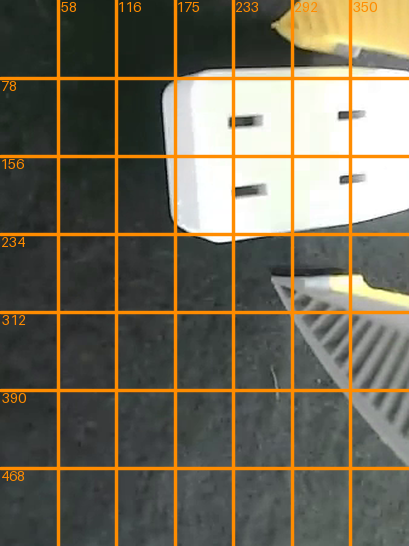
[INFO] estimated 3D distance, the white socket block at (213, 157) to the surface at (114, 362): 5.3 cm
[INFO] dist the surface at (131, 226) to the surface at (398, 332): 5.7 cm
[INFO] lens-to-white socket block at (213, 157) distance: 9.3 cm
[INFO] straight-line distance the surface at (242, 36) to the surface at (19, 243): 6.3 cm
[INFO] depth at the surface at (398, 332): 9.2 cm
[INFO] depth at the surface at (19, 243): 10.9 cm
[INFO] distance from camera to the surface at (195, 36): 11.2 cm
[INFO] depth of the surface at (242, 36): 11.5 cm
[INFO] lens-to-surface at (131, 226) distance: 11.6 cm
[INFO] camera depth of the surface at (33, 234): 11.0 cm
